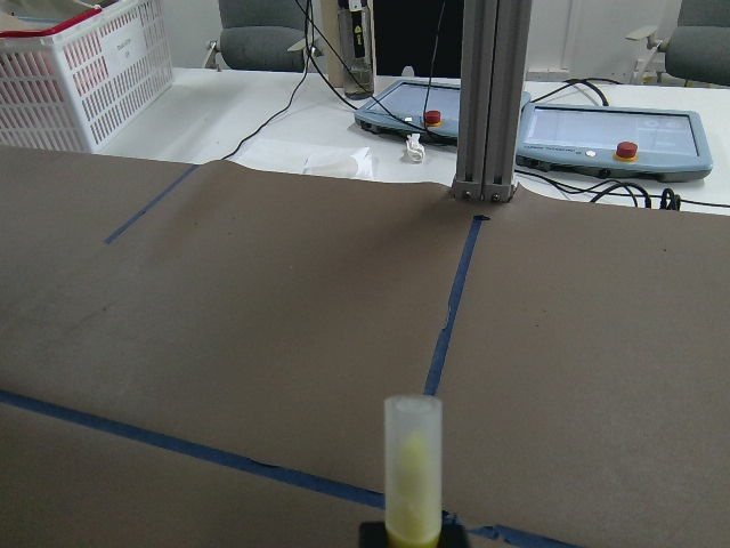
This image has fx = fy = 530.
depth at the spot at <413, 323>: 46.6 cm
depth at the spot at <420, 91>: 111.3 cm
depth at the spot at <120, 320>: 49.5 cm
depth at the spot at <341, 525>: 32.9 cm
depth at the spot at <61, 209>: 66.8 cm
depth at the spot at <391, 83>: 120.3 cm
